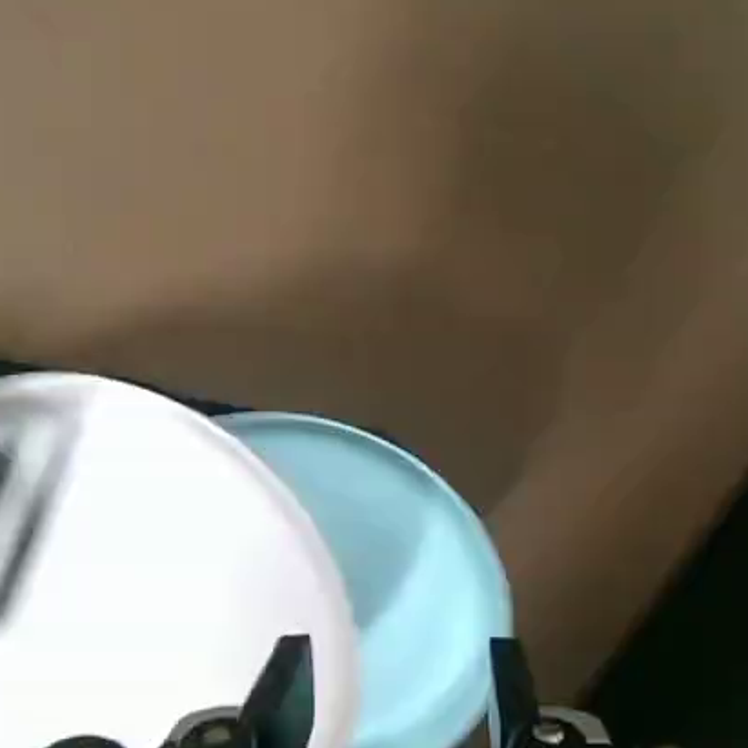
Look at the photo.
Question: how far is the white plate @ (159, 581) in front of gripper along the direction its pointing
Report lengths in meters. Format: JSON
Answer: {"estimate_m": 0.066}

Question: Which side would I find the white plate @ (159, 581) on relative to my fingers, left or right? Format: JSON
Answer: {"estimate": "left"}

